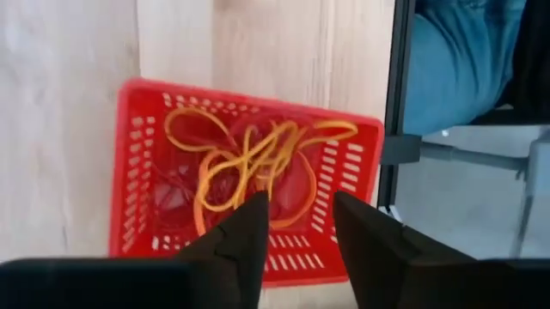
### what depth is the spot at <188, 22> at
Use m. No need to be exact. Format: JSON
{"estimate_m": 0.18}

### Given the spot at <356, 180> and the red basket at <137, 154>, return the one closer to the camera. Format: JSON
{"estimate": "red basket at <137, 154>"}

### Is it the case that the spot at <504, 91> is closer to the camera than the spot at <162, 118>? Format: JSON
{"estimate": false}

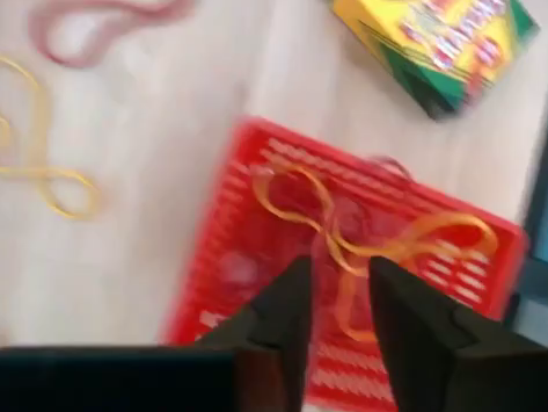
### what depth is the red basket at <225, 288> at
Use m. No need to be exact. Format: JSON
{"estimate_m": 0.21}

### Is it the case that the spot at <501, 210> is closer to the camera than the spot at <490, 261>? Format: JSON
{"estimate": false}

